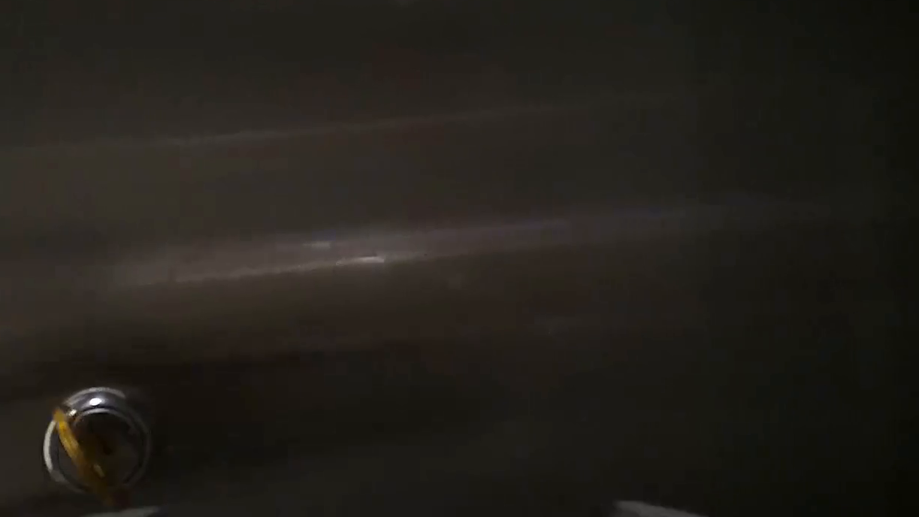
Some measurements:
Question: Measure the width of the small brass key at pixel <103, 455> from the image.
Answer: 2.0 centimeters

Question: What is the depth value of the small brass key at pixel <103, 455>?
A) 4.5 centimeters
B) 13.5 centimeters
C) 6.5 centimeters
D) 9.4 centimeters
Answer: B

